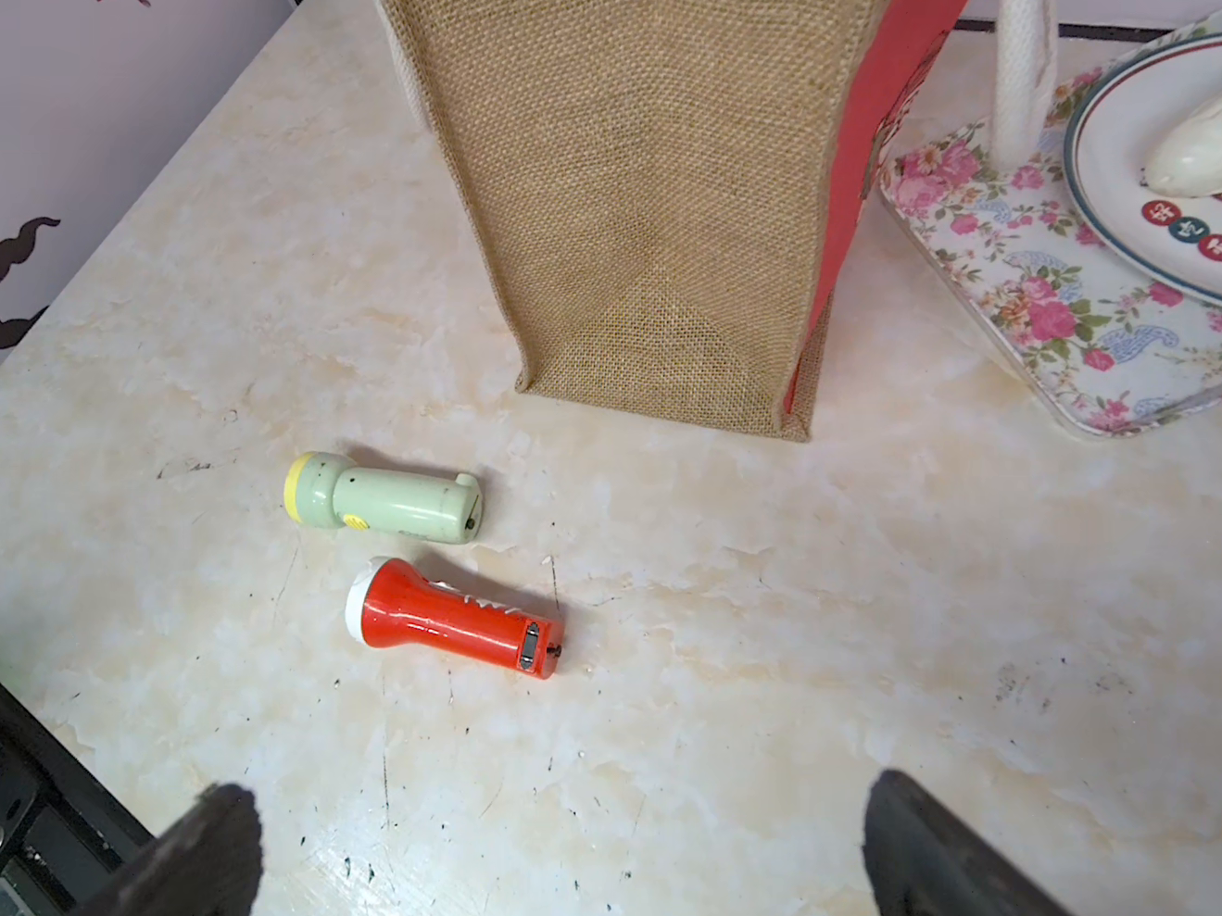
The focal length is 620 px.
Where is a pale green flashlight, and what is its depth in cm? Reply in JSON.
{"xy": [333, 493], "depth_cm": 38.6}
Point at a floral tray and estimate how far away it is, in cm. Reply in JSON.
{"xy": [1130, 354], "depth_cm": 34.1}
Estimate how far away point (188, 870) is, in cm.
8.0
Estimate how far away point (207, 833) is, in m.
0.084
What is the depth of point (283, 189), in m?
0.588
